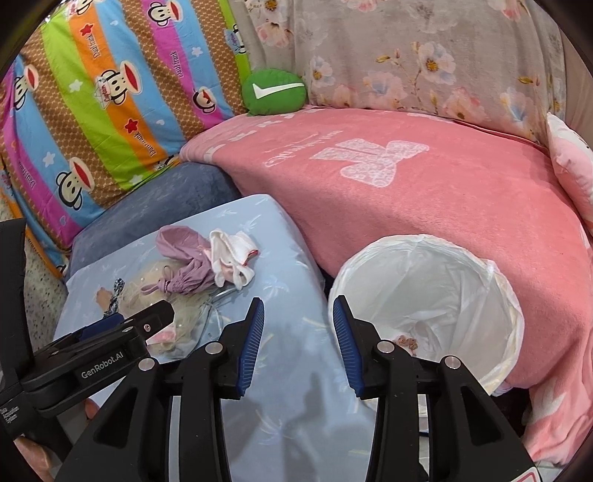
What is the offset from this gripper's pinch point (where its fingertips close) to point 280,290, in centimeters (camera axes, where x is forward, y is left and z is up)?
(17.9, 2.5, -1.9)

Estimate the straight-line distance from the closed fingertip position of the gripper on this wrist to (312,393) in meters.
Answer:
0.130

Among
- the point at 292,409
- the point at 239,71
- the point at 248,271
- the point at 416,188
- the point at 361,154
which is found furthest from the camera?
the point at 239,71

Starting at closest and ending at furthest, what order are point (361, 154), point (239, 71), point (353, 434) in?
1. point (353, 434)
2. point (361, 154)
3. point (239, 71)

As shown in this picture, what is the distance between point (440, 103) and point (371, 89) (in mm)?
318

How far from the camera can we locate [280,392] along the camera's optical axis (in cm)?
20.5

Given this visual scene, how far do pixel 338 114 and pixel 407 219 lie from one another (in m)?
0.686

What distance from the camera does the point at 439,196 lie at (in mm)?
333

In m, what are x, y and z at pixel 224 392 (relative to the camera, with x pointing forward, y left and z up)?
(0.066, 0.026, -0.050)

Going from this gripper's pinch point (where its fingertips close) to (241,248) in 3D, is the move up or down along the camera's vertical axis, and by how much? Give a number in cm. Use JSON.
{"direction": "up", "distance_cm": 3.8}

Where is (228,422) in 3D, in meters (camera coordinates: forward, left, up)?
(0.183, 0.073, -0.183)

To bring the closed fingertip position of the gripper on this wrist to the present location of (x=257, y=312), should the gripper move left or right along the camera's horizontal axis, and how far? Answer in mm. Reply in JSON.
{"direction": "left", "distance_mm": 21}

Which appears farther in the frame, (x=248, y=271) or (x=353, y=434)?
(x=248, y=271)

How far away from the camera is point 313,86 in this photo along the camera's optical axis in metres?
0.965

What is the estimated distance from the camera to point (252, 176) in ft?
1.972

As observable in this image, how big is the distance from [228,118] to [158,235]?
1.027 metres

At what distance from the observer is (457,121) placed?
2.079 feet

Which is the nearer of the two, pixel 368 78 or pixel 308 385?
pixel 308 385

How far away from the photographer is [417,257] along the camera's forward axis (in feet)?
1.035

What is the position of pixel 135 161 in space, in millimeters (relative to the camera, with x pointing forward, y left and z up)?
(780, 728, 391)

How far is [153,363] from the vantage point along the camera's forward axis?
0.212ft

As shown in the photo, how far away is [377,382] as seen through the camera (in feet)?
0.216

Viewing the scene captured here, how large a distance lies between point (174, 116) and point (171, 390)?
1.139 m

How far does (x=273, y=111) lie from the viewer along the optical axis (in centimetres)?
104.7

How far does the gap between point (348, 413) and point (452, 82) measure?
971 mm

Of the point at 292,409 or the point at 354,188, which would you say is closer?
the point at 292,409

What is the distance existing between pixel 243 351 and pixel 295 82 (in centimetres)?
131.2
